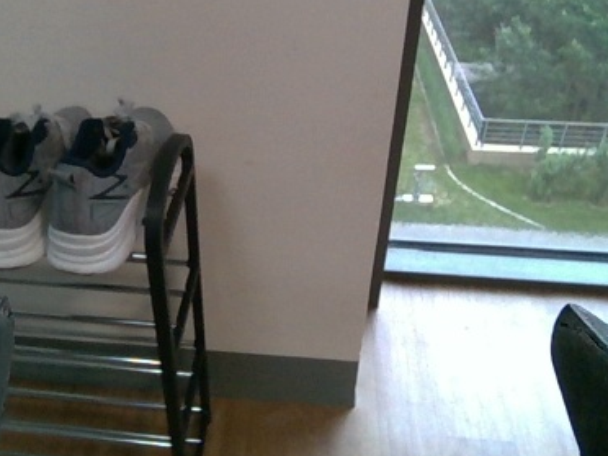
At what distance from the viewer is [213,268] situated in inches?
30.57

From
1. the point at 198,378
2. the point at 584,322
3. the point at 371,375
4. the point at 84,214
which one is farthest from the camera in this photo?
the point at 371,375

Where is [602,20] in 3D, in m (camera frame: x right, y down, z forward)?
(0.440, -0.309, 0.992)

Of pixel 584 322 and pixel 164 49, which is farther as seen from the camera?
pixel 164 49

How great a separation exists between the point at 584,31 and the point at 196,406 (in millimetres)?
807

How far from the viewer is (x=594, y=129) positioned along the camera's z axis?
111.9 centimetres

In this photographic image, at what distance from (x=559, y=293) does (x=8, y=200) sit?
1106 mm

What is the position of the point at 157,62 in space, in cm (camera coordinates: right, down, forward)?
(-14.3, -16.1, 61.4)

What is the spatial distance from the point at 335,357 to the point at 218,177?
0.323 meters

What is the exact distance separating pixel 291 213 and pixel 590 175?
0.685 m

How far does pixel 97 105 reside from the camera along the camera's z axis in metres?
0.638

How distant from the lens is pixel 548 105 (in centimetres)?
108.9

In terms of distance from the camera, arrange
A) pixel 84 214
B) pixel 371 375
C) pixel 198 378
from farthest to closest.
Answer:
1. pixel 371 375
2. pixel 198 378
3. pixel 84 214

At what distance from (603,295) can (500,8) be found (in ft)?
2.122

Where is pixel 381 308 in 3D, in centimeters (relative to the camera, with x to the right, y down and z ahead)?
(14.3, 14.9, 127.1)

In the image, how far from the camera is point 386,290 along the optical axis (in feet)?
4.290

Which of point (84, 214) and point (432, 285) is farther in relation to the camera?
point (432, 285)

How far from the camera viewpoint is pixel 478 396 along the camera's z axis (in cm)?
113.3

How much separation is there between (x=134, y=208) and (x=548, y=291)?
995 millimetres

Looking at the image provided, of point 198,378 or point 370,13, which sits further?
point 198,378

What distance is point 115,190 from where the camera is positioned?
56.4 cm

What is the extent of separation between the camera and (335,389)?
0.973 meters

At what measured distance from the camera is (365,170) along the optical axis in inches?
27.45
